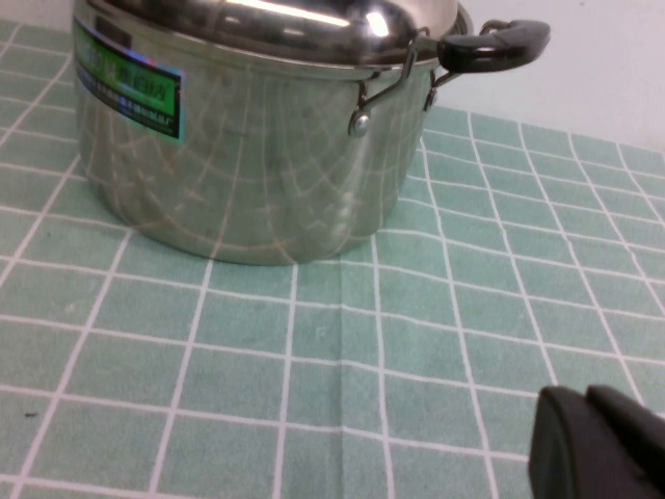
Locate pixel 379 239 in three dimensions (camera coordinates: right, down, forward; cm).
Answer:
(3.2, -1.5, 41.2)

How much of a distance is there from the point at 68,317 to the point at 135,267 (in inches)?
1.89

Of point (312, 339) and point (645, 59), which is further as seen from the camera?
point (645, 59)

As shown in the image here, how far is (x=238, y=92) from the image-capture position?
0.959ft

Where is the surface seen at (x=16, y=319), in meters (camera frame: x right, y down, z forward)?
(-0.148, 0.027, 0.299)

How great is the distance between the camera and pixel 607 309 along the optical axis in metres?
0.411

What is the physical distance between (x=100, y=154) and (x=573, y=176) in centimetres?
38.5

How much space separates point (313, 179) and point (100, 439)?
0.538ft

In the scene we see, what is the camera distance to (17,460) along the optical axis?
249 mm

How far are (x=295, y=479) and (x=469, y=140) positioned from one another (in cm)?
36.9

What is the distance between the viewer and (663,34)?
0.547m

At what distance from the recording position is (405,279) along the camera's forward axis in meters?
0.387

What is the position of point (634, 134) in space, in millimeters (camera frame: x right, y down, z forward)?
(290, -123, 609)

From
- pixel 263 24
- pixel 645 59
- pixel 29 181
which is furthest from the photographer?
pixel 645 59

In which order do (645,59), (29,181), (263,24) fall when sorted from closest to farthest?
(263,24) → (29,181) → (645,59)

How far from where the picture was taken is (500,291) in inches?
15.72

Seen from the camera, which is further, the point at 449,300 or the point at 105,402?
the point at 449,300

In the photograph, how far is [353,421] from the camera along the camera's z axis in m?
0.299

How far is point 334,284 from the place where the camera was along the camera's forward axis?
0.368 metres

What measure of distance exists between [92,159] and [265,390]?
169 mm

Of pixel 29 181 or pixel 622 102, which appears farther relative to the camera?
pixel 622 102

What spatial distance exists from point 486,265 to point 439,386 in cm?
11.9

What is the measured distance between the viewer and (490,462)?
299 mm
